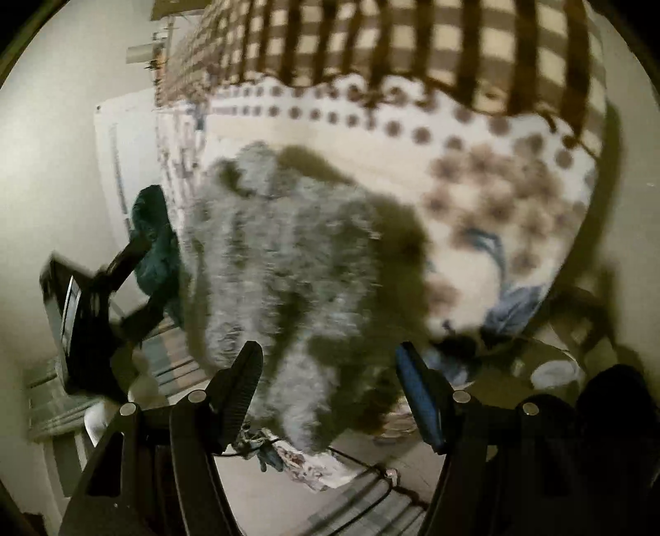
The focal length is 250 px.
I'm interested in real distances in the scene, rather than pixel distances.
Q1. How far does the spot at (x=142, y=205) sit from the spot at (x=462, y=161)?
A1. 95.9 inches.

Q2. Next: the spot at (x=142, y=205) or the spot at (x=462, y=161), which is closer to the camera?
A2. The spot at (x=462, y=161).

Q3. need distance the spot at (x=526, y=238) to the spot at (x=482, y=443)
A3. 3.1 inches.

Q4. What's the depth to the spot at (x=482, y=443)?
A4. 1.8 inches.

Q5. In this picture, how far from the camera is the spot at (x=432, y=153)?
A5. 3.9 inches.

